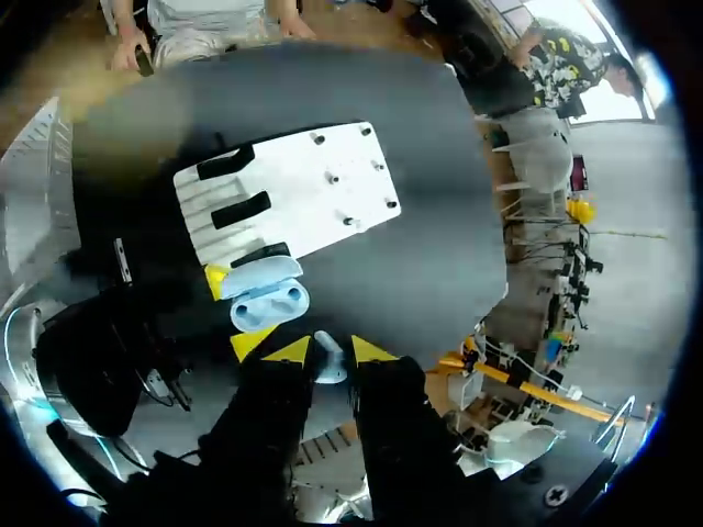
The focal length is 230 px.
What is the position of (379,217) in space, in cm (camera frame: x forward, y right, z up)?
(34.3, 6.1, 5.7)

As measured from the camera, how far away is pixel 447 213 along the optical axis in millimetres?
418

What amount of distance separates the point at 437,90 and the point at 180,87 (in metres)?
0.516

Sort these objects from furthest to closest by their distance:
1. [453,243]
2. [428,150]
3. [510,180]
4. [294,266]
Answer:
[510,180] → [453,243] → [428,150] → [294,266]

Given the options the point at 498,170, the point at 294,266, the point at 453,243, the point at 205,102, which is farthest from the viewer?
the point at 498,170

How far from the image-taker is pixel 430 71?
39.2 cm

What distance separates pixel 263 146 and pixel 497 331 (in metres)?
1.716

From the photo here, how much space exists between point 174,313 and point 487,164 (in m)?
0.724

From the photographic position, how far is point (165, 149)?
0.213 meters

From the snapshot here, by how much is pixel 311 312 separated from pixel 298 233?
0.110 meters

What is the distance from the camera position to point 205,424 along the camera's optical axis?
0.819 ft

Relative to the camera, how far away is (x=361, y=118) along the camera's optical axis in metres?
0.325

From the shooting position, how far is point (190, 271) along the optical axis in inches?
9.60

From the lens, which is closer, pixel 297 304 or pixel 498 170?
pixel 297 304

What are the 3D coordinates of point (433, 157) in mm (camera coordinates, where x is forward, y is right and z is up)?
(395, 183, 191)

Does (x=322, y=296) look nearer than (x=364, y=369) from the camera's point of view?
No

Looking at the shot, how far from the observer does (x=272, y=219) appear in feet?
0.912

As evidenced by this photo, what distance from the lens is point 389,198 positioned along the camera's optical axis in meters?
0.349

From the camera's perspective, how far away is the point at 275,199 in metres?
0.277

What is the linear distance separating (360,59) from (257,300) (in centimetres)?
44.2

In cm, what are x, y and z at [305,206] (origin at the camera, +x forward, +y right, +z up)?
(29.5, -4.2, 6.4)

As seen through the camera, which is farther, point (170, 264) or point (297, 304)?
point (170, 264)

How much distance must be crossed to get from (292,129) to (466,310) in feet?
1.666
